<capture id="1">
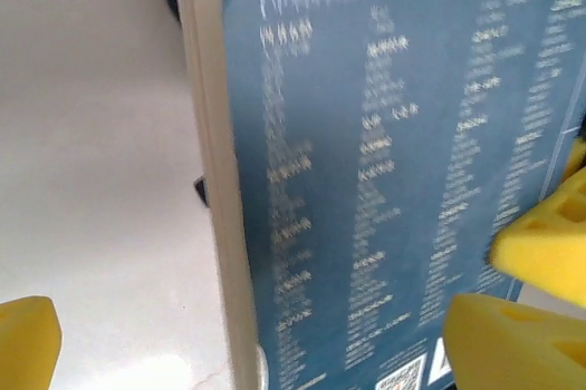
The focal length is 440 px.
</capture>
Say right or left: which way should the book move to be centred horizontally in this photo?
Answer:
Left.
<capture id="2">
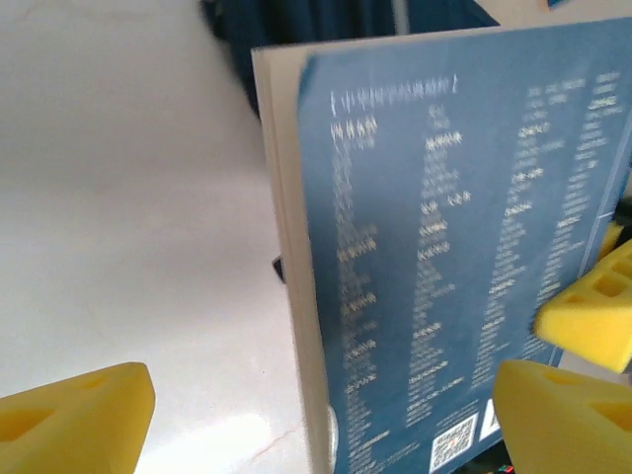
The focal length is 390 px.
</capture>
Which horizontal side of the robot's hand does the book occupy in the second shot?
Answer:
Right.
